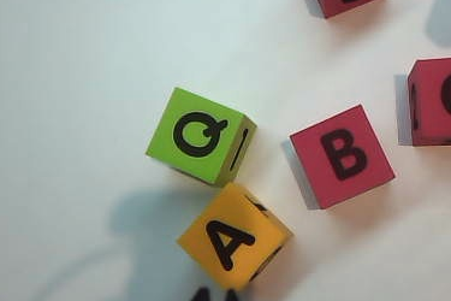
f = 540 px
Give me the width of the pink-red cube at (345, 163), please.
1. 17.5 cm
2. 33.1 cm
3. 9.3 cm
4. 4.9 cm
4.
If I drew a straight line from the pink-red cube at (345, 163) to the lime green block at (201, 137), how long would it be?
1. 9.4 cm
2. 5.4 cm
1.
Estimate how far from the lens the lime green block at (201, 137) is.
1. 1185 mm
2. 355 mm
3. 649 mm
2.
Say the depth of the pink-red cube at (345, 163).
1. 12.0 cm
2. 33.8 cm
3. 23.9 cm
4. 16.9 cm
2.
